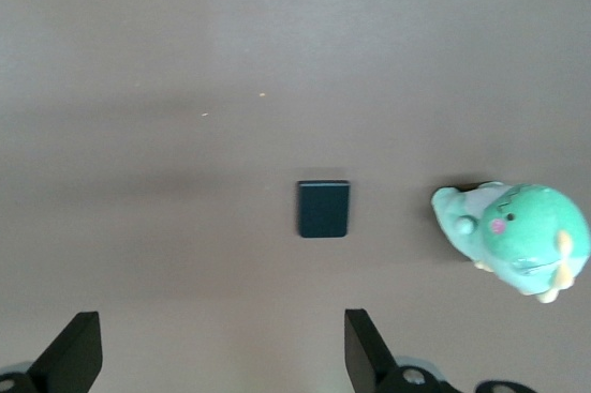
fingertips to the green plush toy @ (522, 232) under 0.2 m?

no

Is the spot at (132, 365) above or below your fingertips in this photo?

below

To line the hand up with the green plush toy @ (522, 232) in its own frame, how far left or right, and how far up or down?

0.311 m to the right and 0.044 m down

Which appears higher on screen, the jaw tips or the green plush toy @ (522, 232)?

the green plush toy @ (522, 232)

